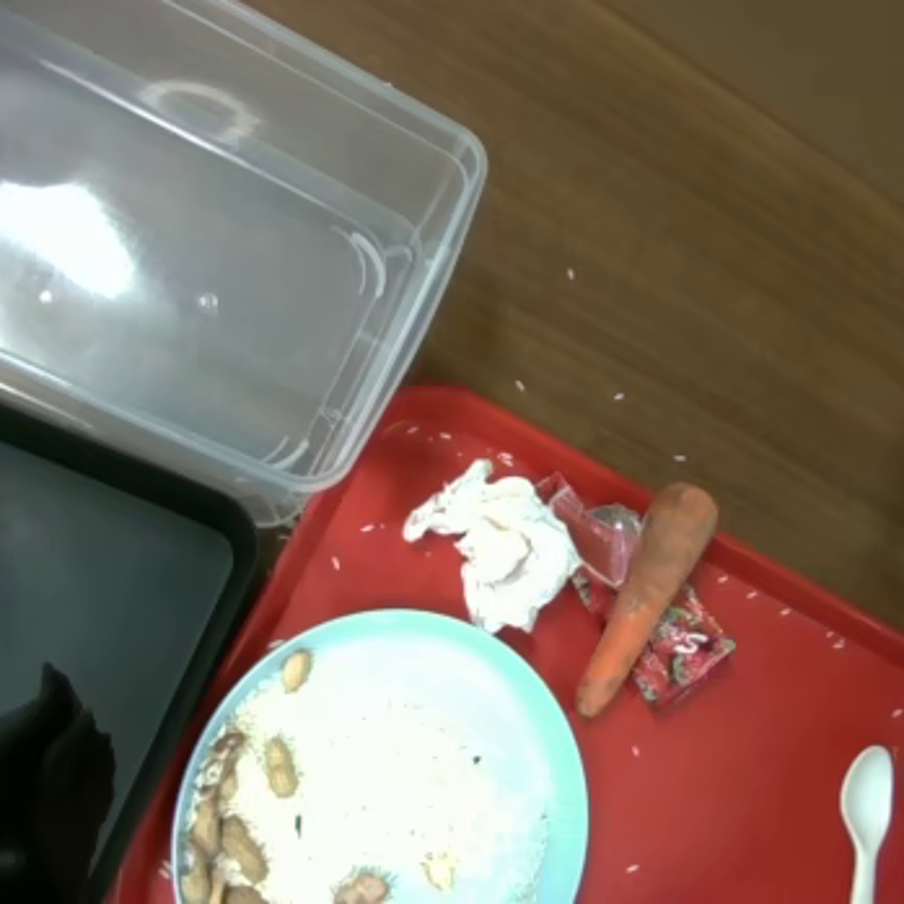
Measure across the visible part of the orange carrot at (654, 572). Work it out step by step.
True size ≈ 12.7 cm
Opposite edges: (585, 712), (697, 487)
Apparent size = √((697 − 585)² + (712 − 487)²) = 251 px
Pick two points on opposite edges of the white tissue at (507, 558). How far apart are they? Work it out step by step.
True size ≈ 7.6 cm
Opposite edges: (447, 485), (545, 605)
Apparent size = √((545 − 447)² + (605 − 485)²) = 155 px
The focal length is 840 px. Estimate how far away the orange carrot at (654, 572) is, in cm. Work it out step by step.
Depth = focal length × true size ÷ apparent size = 840 × 12.7 ÷ 251 = 42.5 cm
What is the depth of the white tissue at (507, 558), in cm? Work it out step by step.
Depth = focal length × true size ÷ apparent size = 840 × 7.6 ÷ 155 = 41.2 cm
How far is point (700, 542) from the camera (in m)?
0.432
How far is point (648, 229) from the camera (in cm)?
53.3
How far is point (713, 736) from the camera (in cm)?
44.9
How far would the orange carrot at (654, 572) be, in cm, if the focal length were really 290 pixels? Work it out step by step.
Depth = focal length × true size ÷ apparent size = 290 × 12.7 ÷ 251 = 14.7 cm
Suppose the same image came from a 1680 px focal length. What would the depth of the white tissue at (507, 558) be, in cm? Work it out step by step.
Depth = focal length × true size ÷ apparent size = 1680 × 7.6 ÷ 155 = 82.4 cm
